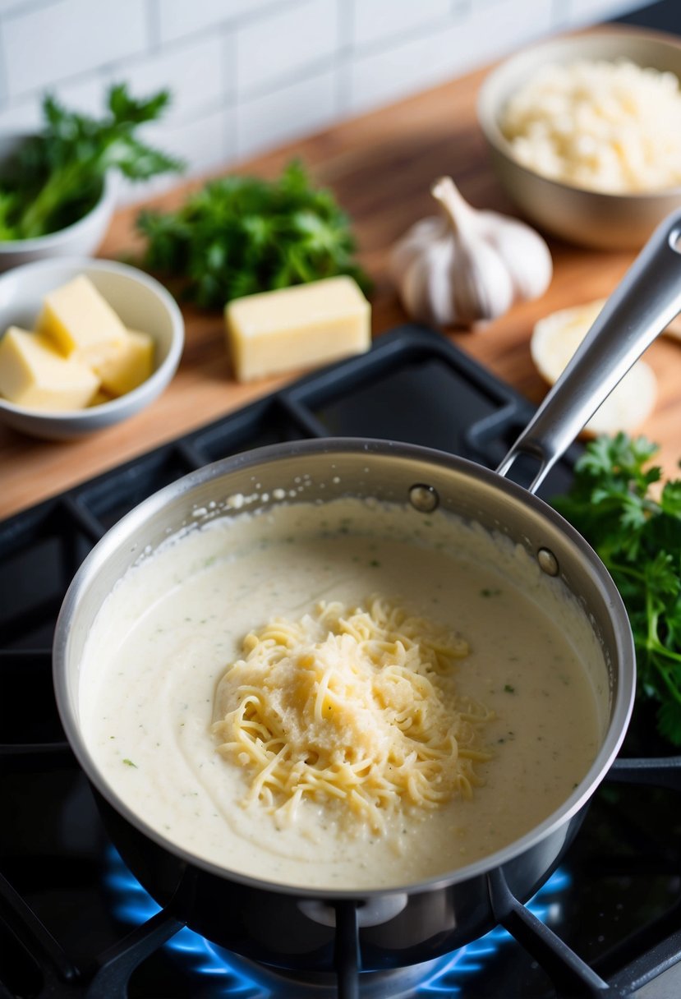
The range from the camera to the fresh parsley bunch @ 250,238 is 80 centimetres.
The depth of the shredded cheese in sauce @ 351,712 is 61 centimetres.
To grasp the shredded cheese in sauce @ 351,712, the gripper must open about 9 centimetres.
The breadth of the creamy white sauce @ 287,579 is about 18 centimetres.
